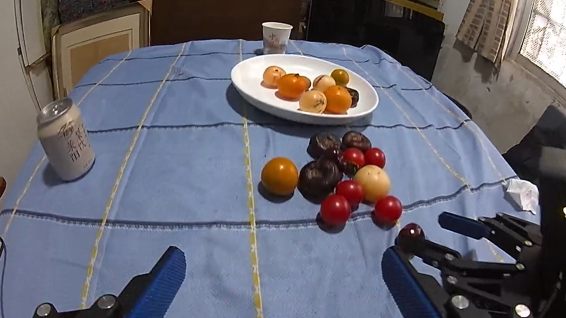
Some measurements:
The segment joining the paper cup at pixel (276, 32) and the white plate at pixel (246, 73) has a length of 17.7 cm.
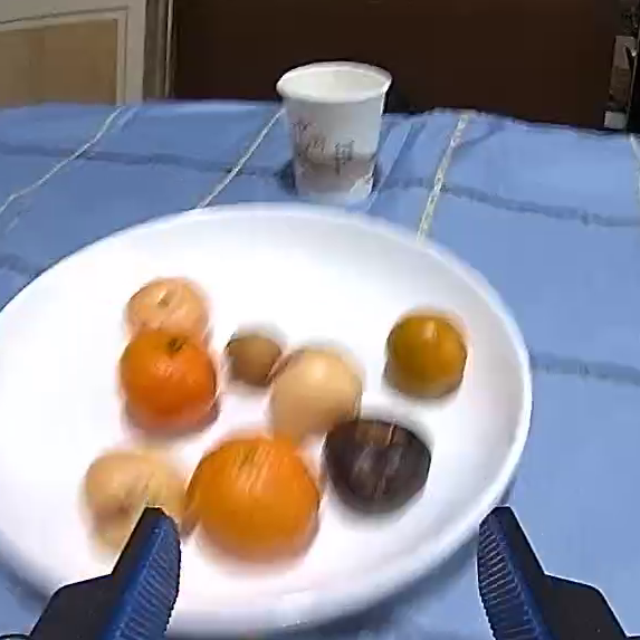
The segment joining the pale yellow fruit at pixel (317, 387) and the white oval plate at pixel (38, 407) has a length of 13.4 cm.
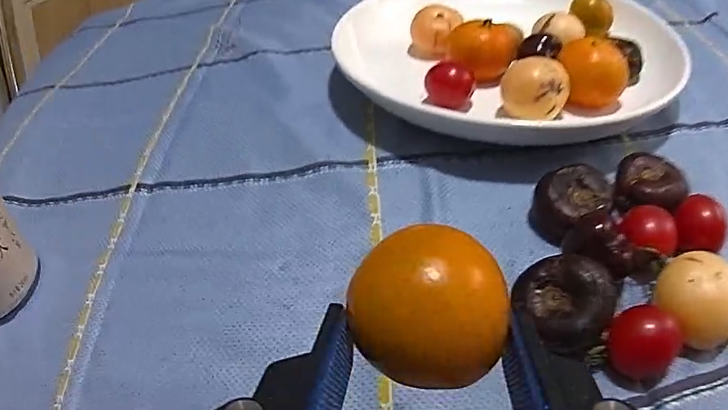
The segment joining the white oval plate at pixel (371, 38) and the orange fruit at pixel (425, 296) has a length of 30.2 cm.
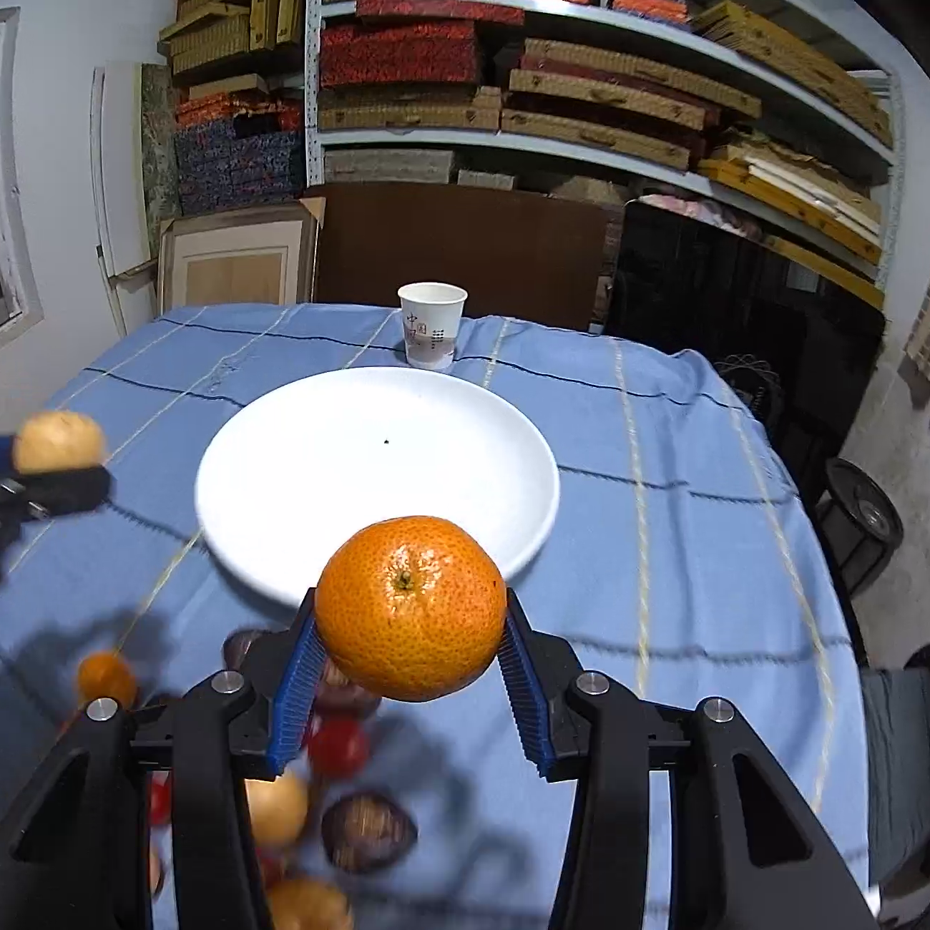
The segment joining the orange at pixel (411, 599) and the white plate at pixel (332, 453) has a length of 27.3 cm.
